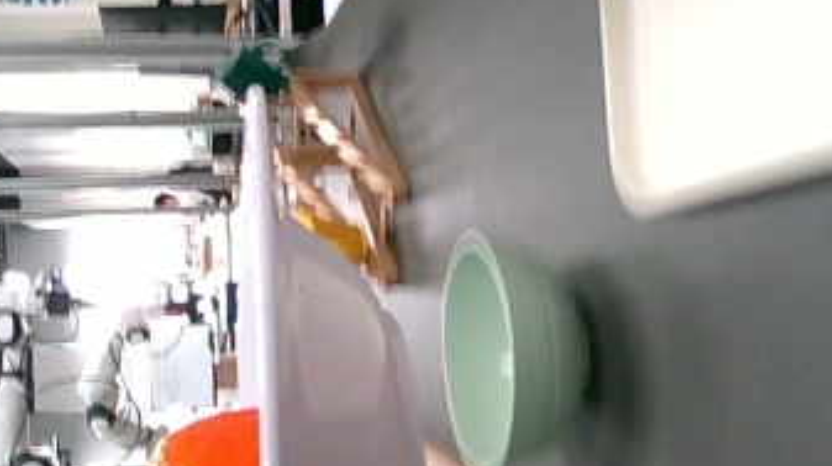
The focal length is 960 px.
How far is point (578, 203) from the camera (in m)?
0.526
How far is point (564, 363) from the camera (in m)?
0.489
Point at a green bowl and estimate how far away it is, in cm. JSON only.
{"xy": [507, 314], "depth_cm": 48.4}
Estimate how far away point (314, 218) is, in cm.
100.8
